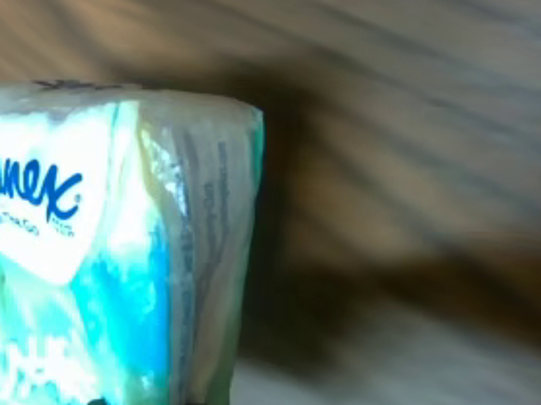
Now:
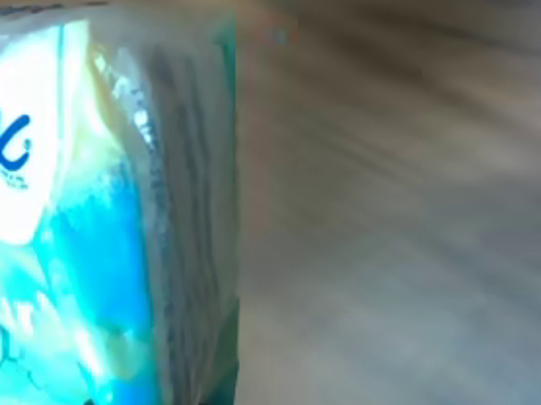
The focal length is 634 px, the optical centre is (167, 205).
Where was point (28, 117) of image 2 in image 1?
moved
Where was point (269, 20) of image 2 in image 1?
hidden
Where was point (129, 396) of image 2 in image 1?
moved
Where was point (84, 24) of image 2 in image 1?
moved
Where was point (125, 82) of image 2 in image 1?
moved
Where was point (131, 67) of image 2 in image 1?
moved
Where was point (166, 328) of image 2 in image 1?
moved
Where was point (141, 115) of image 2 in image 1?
moved
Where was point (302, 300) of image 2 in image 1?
out of view
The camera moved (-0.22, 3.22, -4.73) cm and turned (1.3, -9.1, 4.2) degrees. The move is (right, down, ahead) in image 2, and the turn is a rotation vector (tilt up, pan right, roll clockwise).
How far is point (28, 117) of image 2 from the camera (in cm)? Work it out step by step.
Match in image 1: it moved, so can't triangulate
Estimated depth ≈ 7.1 cm
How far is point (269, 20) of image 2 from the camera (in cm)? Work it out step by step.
Match in image 1: hidden, so can't triangulate
Estimated depth ≈ 16.4 cm
